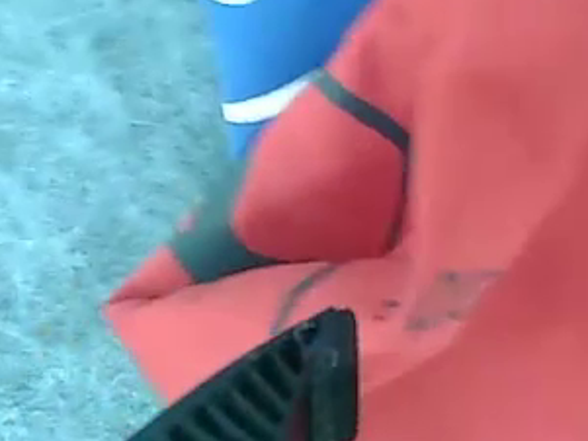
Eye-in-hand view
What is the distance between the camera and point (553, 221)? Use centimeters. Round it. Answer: That's 17 centimeters.
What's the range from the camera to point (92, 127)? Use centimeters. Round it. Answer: I'd say 22 centimeters.
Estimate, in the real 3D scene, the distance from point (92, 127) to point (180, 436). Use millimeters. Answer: ~132 millimeters
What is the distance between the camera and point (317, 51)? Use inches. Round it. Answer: Its depth is about 7 inches.
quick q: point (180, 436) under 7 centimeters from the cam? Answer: No
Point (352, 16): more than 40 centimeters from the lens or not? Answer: No
